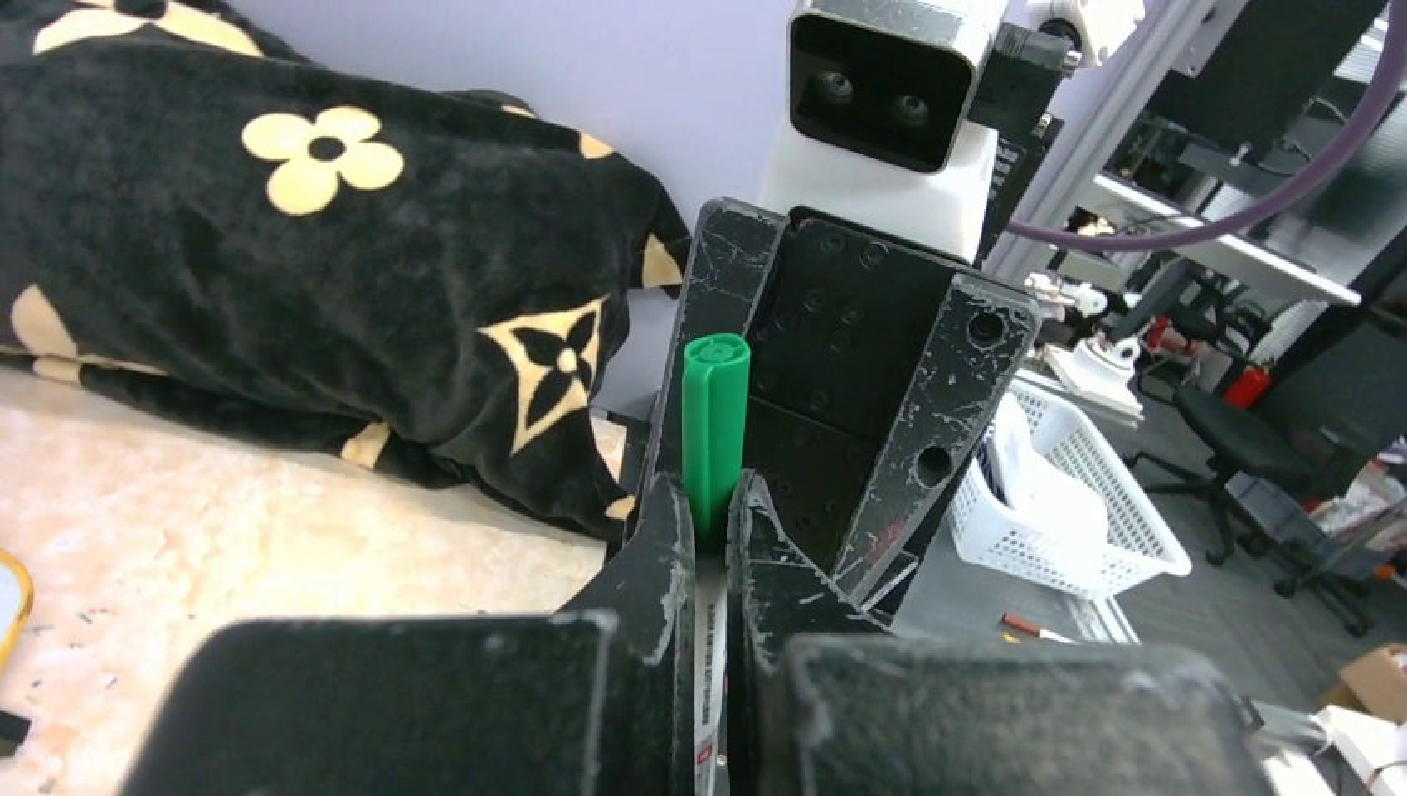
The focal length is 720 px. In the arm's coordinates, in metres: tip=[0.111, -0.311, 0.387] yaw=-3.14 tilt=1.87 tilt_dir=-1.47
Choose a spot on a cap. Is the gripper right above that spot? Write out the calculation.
Cap: at (714, 423)
Spot straight below the gripper: below the image
Gap right in the image ≈ -0.007 m
Gap up in the image ≈ -0.009 m (measured parallel to the ground, though from here the point appears above the landing spot)
Image right, in the arm's axes = (cos(yaw), sin(yaw)) = (cos(-3.14), sin(-3.14)) = (-1.000, -0.002)
Image up, in the arm's axes = (-sin(yaw), cos(yaw)) = (0.002, -1.000)
Move = gap right · image right + gap up · image up = -0.007 · (-1.000, -0.002) + (-0.009) · (0.002, -1.000) = (0.007, 0.009) m
Goal = tip + move = (0.111, -0.311) + (0.007, 0.009) = (0.118, -0.302) m
Distance to move = √(0.007² + 0.009²) = 0.011 m
Lined up (within 0.02 m)? 0.011 < 0.02, so yes
